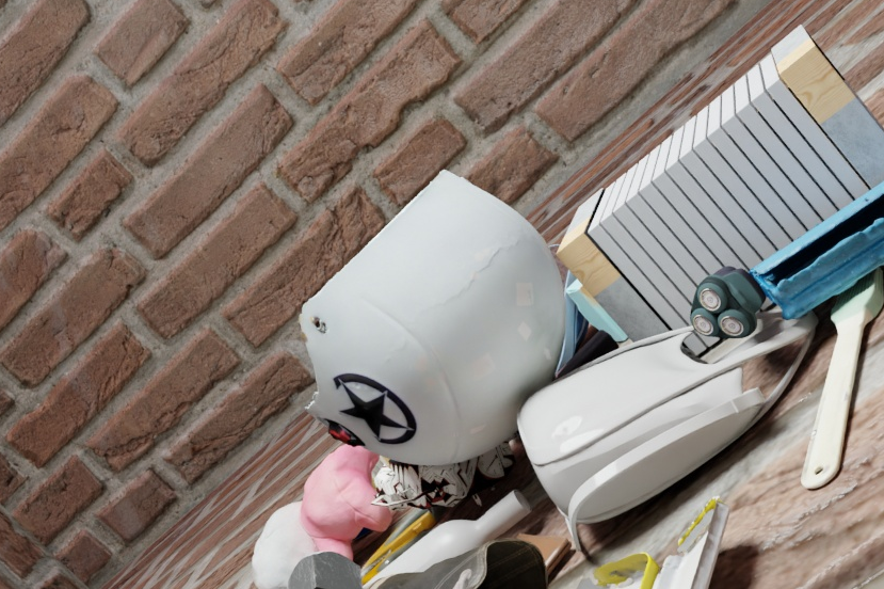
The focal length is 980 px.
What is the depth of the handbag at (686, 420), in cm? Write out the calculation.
Opposite edges: (559, 511), (811, 312)
Actual size ≈ 22.4 cm
Size in pixels = √((811 − 559)² + (511 − 312)²) = 321 px
Distance from the camera = focal length × actual size ÷ size in pixels = 980 × 22.4 ÷ 321 = 68.4 cm
